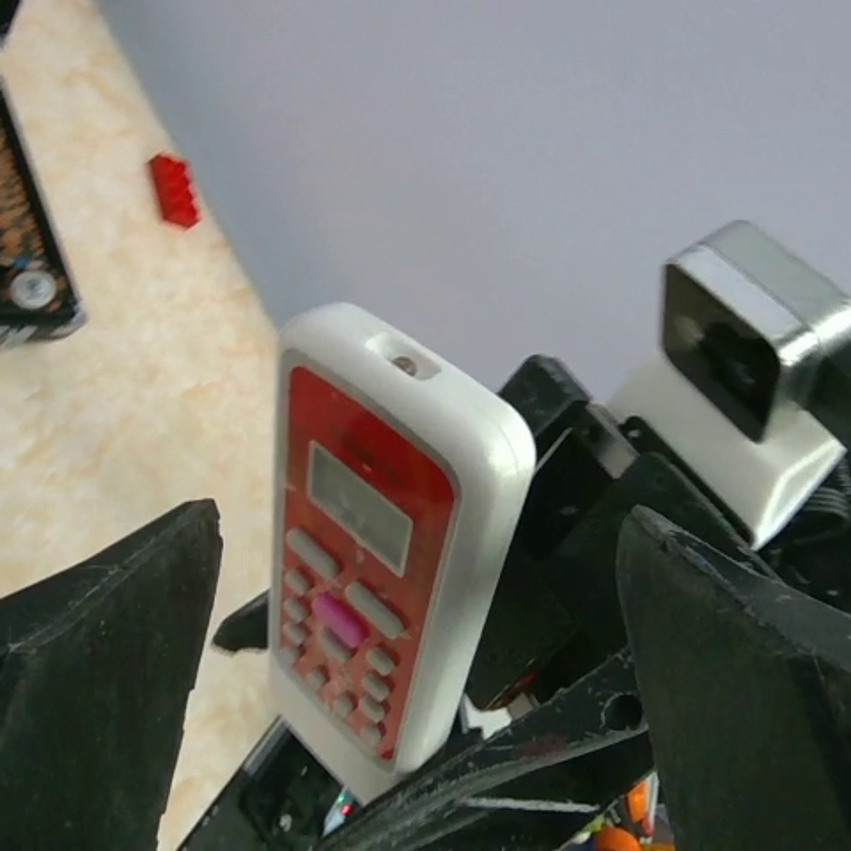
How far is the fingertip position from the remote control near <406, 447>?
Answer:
2.8 cm
